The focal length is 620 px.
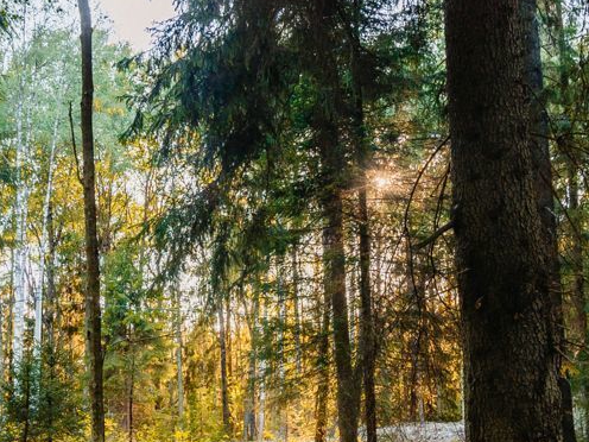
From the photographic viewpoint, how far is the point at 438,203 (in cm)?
558

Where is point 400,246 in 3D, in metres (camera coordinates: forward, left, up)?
(7.18, -1.20, -0.34)

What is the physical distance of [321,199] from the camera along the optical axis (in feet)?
25.8

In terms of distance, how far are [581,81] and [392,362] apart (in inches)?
129

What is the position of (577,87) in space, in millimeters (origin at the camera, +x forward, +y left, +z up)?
(7047, -3019, 1370)

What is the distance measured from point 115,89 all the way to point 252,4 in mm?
19092

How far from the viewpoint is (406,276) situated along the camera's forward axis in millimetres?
6125

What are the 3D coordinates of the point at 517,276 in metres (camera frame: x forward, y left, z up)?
(4.60, -1.62, -0.44)

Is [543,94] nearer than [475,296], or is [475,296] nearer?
[475,296]

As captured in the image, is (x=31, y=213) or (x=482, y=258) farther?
(x=31, y=213)

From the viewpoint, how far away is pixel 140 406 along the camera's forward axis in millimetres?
21557

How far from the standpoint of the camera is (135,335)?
15435 millimetres

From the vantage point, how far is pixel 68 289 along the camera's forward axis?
22535mm

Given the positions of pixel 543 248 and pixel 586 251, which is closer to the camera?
pixel 543 248

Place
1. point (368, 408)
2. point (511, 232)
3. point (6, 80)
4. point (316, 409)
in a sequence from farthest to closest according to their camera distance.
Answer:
point (6, 80) → point (316, 409) → point (368, 408) → point (511, 232)

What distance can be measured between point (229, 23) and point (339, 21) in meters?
1.17

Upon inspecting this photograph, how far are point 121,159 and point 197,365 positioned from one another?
35.9ft

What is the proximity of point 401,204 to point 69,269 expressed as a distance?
1701 cm

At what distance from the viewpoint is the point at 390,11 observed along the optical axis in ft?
26.8

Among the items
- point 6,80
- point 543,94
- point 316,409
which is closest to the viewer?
point 543,94

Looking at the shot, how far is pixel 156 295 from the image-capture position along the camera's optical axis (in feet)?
27.3

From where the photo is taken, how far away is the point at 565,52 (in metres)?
10.7

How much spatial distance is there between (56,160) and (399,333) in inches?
829
